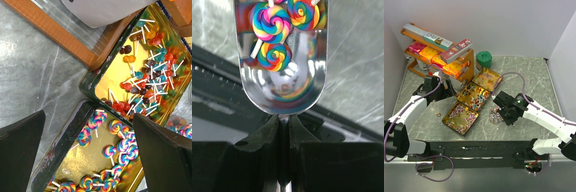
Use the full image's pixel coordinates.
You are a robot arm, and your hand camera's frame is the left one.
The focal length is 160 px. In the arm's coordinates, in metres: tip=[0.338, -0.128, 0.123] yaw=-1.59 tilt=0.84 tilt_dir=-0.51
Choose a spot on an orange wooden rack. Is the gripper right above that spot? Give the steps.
Orange wooden rack: pixel (55, 32)
Where the gripper would land: (58, 97)
Gap right in the picture: about -0.009 m
Gap up in the picture: about 0.092 m
Picture right, in the arm's axes = (cos(yaw), sin(yaw)) = (cos(-1.59), sin(-1.59)) = (-0.019, -1.000)
Picture up, in the arm's axes = (-sin(yaw), cos(yaw)) = (1.000, -0.019)
Move = gap right * picture right + gap up * picture up = -0.009 * (-0.019, -1.000) + 0.092 * (1.000, -0.019) = (0.092, 0.007) m
Goal = tip + move = (0.338, -0.128) + (0.092, 0.007) = (0.430, -0.121) m
Distance to move = sqrt(0.092^2 + 0.007^2) = 0.092 m
Lined up (within 0.02 m)? 0.092 >= 0.02, so no
